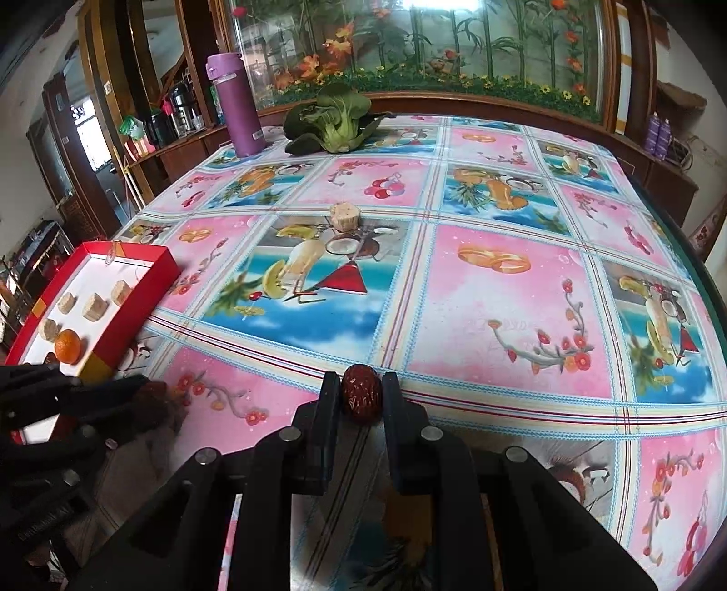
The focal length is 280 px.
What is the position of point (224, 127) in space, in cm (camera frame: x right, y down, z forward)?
(-69.4, -91.8, 109.3)

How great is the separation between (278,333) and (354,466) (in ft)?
0.29

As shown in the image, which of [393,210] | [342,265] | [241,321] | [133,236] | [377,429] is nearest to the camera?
[377,429]

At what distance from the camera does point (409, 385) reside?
0.422ft

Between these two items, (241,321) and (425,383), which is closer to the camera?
(425,383)

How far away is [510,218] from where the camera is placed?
0.21m

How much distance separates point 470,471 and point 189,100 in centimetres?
201.0

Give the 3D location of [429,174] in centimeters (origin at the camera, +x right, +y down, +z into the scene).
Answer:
(7.5, -14.5, 27.4)

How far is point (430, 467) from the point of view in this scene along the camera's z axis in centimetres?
6.8

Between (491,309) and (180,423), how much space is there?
0.625ft

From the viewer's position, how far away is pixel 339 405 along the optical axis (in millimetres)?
106

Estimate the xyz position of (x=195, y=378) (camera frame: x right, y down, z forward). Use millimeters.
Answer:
(-99, 42, 143)

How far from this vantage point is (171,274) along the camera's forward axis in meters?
0.20

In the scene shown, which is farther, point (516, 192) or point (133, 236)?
point (133, 236)

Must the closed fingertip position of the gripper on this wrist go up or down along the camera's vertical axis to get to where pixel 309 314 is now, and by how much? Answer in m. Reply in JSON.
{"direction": "up", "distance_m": 0.032}

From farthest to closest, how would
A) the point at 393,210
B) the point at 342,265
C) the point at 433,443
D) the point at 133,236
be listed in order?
the point at 133,236
the point at 393,210
the point at 342,265
the point at 433,443

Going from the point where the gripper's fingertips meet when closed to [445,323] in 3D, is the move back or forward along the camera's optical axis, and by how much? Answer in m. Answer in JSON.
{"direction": "forward", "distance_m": 0.020}

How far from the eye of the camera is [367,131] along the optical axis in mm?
354

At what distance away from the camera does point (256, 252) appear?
215 millimetres

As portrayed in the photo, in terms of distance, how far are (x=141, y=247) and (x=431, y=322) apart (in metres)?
0.27

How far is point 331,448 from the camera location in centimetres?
7.7

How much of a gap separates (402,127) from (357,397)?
44.5 centimetres

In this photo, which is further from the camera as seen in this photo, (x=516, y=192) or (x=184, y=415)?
(x=516, y=192)

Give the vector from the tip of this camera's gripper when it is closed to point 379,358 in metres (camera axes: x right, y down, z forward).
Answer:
(0.008, -0.011, 0.011)

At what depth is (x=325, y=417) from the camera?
0.288ft

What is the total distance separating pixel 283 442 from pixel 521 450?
7.1 centimetres

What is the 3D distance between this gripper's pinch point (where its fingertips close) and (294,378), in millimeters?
36
